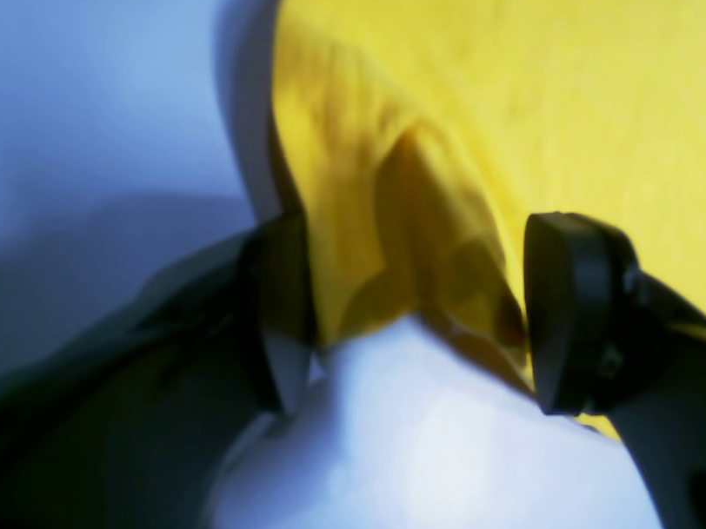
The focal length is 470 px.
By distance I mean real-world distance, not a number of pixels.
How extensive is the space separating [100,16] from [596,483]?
0.568 feet

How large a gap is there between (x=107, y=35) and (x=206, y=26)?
0.020 m

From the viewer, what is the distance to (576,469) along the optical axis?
132 mm

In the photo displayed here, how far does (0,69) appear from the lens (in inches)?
3.91

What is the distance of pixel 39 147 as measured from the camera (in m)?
0.100

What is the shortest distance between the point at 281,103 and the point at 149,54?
0.093ft

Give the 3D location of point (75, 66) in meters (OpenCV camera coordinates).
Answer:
(-0.055, -0.040, 0.103)

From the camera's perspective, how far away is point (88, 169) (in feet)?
0.337

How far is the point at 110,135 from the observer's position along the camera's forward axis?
0.343ft

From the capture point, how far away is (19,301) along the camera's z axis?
98mm

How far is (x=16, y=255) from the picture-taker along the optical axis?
98 millimetres

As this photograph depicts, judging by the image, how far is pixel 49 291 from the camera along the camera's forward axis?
0.327ft

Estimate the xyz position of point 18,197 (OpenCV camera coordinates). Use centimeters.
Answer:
(-6.2, -1.3, 9.9)

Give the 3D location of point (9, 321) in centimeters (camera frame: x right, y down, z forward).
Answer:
(-6.2, 1.0, 9.8)

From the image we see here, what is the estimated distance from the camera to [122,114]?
0.106 metres
